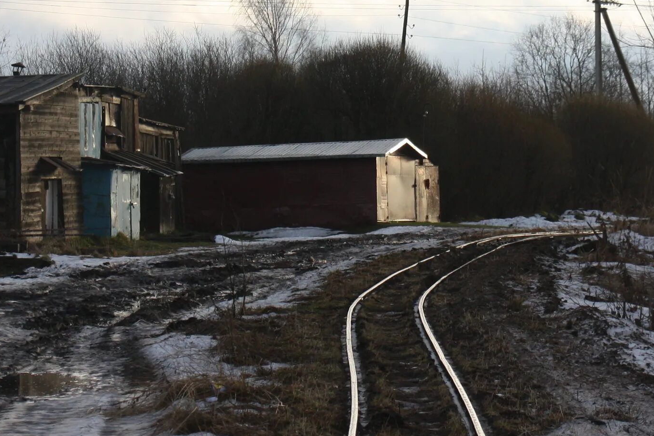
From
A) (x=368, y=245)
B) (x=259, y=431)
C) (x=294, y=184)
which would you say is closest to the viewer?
(x=259, y=431)

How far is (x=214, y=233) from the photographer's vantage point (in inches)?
1711

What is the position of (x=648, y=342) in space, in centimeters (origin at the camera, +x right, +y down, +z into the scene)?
(414, 160, 1430)

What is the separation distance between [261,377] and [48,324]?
224 inches

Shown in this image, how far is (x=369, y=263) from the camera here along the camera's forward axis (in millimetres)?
26208

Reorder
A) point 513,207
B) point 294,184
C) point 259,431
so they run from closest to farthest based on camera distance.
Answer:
point 259,431 → point 294,184 → point 513,207

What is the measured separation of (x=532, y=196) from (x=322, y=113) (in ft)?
40.3

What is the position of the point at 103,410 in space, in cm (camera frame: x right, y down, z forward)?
(-197, 169, 1003)

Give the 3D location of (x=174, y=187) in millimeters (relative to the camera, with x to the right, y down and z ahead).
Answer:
(-5941, -1196, 43510)

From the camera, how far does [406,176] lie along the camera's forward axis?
49.8m

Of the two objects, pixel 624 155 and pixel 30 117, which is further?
pixel 624 155

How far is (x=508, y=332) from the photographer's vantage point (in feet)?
49.1

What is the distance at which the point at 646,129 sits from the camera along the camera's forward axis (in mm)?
57759

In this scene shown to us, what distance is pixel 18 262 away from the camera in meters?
24.0

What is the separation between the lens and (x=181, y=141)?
2373 inches

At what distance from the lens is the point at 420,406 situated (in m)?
10.1

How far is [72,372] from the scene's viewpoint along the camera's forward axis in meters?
12.2

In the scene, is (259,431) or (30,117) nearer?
(259,431)

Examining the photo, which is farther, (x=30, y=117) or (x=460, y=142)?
(x=460, y=142)

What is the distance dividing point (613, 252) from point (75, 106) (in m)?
18.4

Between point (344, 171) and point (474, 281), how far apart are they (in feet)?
79.6

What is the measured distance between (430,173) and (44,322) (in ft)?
128

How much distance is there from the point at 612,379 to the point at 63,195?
25936 millimetres
